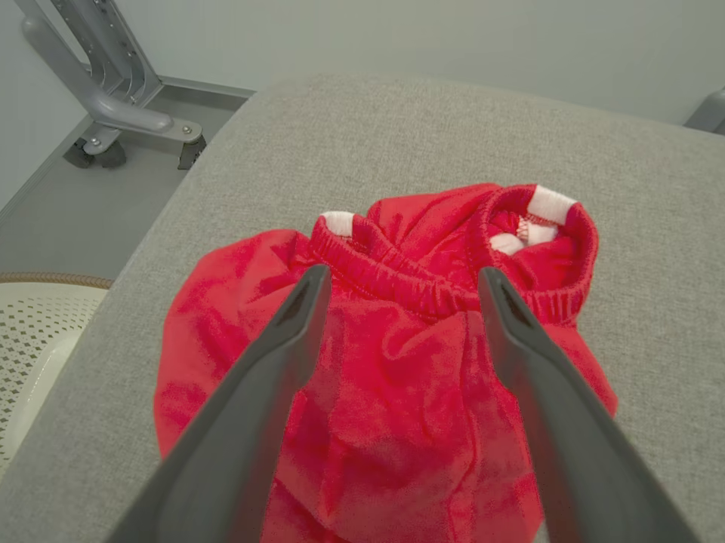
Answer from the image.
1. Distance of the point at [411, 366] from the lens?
It's about 0.120 m away.
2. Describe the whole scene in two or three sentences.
A crumpled red piece of fabric with white patches along its ribbed edge lies on a grey textured surface, with two gripper fingers reaching over it. Part of a cream perforated container is visible at the left edge. Behind the surface are a pale panel and a grey metal frame with dark casters on the floor.
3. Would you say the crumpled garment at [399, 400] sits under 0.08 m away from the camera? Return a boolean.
False
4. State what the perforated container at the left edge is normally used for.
Holding or carrying items
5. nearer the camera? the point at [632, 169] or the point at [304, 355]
The point at [304, 355] is nearer the lens.
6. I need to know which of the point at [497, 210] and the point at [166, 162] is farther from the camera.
That would be the point at [166, 162].
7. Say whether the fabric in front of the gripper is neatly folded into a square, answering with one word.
No
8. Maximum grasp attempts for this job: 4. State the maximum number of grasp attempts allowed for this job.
4 attempts
